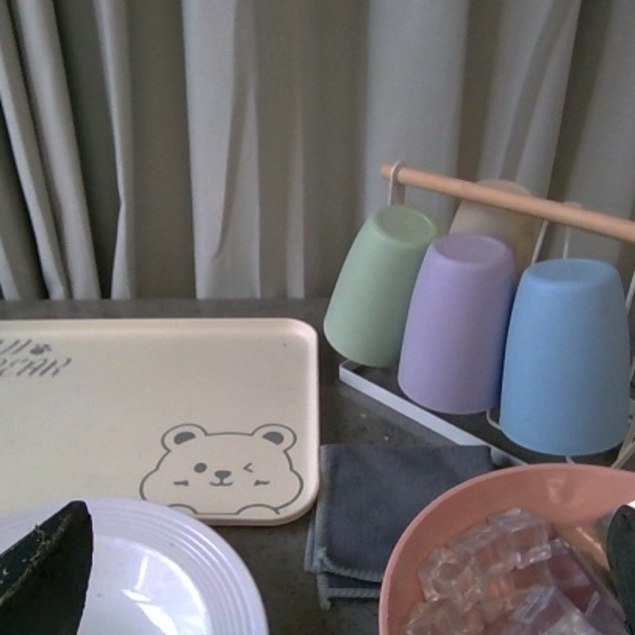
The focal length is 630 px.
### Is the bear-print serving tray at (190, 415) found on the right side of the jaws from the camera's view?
no

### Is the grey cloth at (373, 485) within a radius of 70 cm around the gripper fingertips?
yes

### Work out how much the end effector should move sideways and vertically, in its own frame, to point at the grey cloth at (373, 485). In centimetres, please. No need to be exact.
right: 4 cm, then down: 21 cm

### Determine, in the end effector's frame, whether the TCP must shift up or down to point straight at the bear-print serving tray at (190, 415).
down

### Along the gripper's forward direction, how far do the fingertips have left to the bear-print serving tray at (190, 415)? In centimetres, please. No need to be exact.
36 cm

